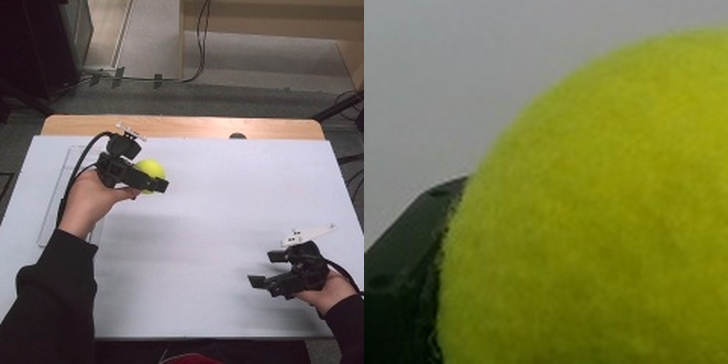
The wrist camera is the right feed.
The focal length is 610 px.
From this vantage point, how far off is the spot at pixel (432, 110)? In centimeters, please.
23.5
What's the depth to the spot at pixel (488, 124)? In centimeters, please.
23.6
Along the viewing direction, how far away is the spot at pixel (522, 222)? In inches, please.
2.4
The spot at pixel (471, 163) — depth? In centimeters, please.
23.0
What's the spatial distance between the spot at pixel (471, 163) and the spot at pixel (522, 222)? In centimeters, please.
17.2
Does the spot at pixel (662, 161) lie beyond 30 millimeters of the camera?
yes
